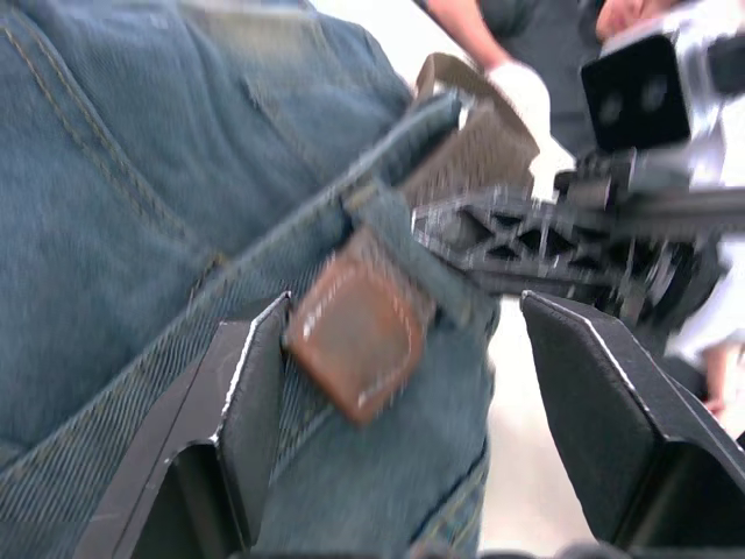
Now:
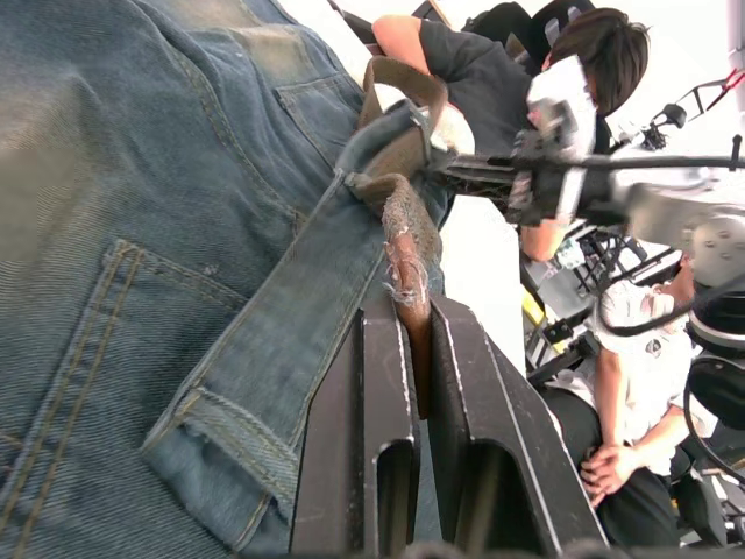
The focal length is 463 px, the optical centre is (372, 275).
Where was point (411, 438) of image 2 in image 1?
on the gripper
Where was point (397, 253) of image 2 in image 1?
moved
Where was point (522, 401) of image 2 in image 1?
on the gripper
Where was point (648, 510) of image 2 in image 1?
out of view
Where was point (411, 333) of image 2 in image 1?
on the gripper
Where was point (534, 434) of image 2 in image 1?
on the gripper
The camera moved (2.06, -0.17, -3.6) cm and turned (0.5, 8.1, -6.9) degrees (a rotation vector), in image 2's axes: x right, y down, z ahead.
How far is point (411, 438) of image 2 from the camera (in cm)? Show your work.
Match in image 1: it moves with the camera, so can't triangulate
Estimated depth ≈ 6.0 cm
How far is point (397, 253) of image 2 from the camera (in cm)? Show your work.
Match in image 1: it moved, so can't triangulate
Estimated depth ≈ 9.0 cm
